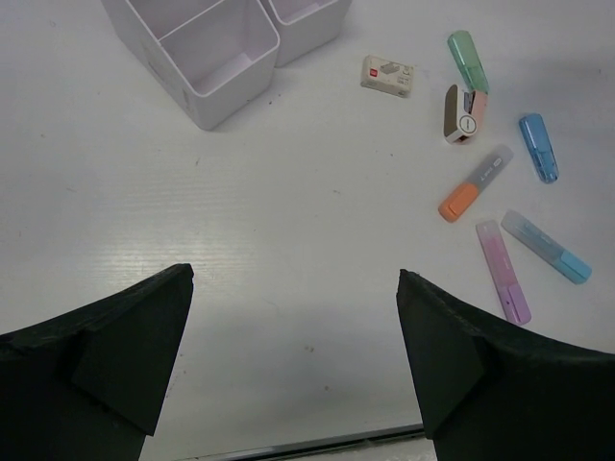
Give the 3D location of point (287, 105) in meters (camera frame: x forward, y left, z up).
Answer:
(0.398, 0.021, 0.136)

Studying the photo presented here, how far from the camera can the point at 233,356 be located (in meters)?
0.348

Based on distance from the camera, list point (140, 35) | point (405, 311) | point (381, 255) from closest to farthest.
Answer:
1. point (405, 311)
2. point (140, 35)
3. point (381, 255)

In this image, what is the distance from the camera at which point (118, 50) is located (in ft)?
1.218

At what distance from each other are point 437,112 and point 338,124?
0.121 meters

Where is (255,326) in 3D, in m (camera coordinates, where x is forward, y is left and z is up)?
(0.356, 0.049, -0.087)

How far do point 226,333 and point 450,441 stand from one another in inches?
11.14

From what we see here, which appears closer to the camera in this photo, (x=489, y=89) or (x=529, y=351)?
(x=529, y=351)

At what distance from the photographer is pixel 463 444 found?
85 millimetres

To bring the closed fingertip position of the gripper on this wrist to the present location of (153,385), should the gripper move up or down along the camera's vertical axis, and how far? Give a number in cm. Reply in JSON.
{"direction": "down", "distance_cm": 3.0}

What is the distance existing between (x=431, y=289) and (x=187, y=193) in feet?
0.972

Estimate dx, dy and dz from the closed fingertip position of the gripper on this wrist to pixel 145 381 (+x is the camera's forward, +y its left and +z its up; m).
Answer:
(-0.040, 0.041, -0.026)

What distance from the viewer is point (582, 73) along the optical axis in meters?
0.486

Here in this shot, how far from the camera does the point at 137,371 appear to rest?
0.104 meters

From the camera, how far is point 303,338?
363 mm

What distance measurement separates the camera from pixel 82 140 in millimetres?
351

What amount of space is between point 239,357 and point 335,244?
14.3cm

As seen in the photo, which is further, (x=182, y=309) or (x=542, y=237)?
(x=542, y=237)

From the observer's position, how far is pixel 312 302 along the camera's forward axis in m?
0.370

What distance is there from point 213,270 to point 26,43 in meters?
0.280

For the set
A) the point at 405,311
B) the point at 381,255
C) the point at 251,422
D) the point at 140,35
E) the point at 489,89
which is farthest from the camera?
the point at 489,89

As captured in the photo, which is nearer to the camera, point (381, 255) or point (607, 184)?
point (381, 255)

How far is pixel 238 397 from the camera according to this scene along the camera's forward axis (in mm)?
344

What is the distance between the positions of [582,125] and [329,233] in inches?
14.40

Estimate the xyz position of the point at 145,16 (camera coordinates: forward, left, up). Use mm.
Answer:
(322, 140, 187)

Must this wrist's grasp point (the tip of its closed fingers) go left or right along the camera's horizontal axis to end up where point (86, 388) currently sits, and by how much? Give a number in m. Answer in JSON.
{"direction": "left", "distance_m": 0.042}

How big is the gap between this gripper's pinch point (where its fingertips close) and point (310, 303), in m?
0.227
